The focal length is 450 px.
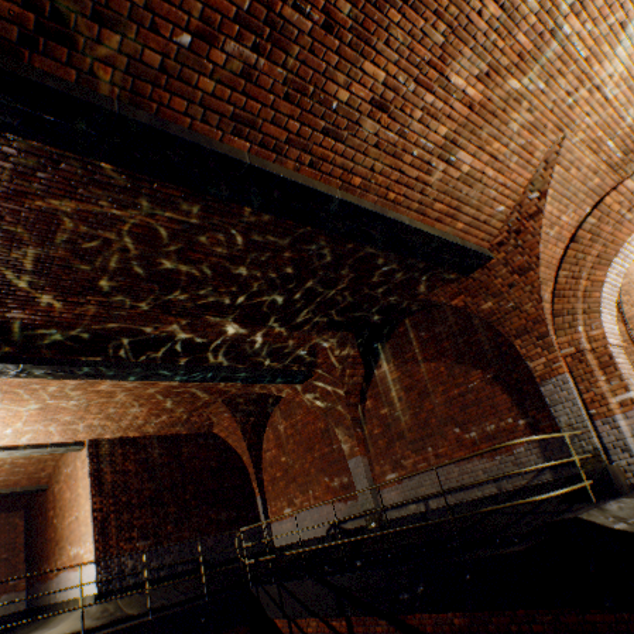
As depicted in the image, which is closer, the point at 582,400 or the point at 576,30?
the point at 576,30

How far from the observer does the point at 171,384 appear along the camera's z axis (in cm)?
1023

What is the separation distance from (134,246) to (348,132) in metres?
3.05

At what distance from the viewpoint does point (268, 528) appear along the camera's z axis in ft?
43.2

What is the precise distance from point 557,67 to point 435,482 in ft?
24.0

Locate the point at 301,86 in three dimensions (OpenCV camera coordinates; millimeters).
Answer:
(-148, -2098, 4460)

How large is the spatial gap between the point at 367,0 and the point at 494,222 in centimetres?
407

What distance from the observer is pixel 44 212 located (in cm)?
510

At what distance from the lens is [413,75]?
4.80 m

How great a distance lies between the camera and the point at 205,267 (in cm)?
679

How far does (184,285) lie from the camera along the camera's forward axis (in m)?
7.09

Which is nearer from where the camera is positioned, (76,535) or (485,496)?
(485,496)

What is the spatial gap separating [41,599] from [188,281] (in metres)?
14.6

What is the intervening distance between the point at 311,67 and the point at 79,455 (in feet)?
38.4

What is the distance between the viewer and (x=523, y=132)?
234 inches

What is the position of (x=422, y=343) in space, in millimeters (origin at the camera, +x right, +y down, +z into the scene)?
(2314, 645, 9916)

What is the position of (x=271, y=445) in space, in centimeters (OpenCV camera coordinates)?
(-141, 406, 1370)

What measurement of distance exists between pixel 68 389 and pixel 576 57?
32.6ft

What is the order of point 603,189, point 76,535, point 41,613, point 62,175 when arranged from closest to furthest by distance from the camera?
point 62,175, point 603,189, point 76,535, point 41,613

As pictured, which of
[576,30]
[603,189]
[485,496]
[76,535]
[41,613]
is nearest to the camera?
[576,30]

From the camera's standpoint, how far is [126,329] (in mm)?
7525

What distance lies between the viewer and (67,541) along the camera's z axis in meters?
12.3
